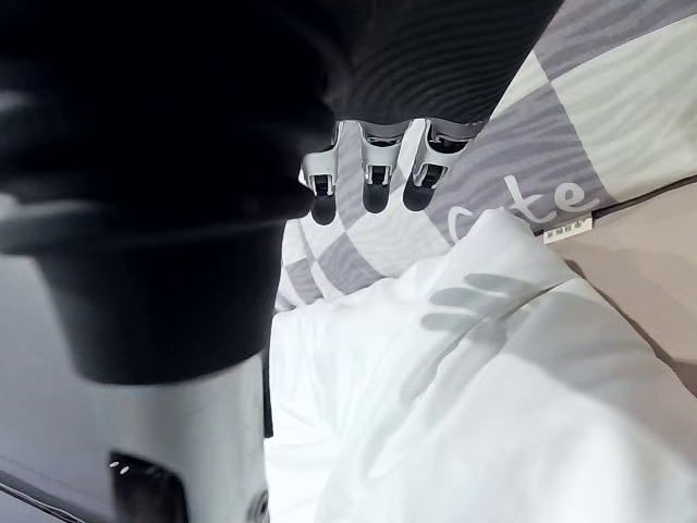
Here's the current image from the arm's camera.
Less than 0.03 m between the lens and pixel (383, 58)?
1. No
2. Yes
1

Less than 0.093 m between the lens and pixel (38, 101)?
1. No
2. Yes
2

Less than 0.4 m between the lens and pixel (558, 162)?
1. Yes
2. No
1

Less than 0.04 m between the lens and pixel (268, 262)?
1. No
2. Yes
1

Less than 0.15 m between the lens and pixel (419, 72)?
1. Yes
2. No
1

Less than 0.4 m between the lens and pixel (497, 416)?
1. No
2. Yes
2

